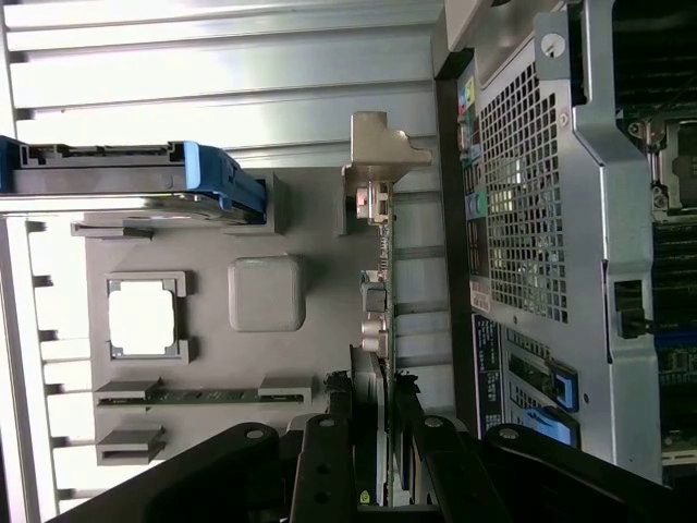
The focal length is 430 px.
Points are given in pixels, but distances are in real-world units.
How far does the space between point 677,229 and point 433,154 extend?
175mm

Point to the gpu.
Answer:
(373, 295)

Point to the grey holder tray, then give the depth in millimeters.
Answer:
[208,361], 306 millimeters

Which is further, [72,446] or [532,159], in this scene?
[72,446]

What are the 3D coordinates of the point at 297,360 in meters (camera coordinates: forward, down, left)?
(0.308, 0.067, 0.035)

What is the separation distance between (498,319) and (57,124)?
1.087ft

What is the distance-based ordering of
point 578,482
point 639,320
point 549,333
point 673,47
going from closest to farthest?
1. point 578,482
2. point 639,320
3. point 549,333
4. point 673,47

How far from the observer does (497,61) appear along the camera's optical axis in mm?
238

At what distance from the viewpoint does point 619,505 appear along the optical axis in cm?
7.4

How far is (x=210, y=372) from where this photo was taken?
0.307 meters

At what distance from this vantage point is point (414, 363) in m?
0.314

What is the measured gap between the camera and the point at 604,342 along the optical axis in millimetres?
146

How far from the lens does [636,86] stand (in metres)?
0.285

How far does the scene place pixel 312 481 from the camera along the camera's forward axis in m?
0.078

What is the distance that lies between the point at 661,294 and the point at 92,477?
43.3cm

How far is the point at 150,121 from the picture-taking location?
0.306 m

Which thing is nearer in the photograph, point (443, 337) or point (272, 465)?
point (272, 465)

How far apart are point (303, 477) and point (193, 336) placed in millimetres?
248

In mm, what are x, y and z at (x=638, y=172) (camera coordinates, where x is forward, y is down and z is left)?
(141, -31, -97)
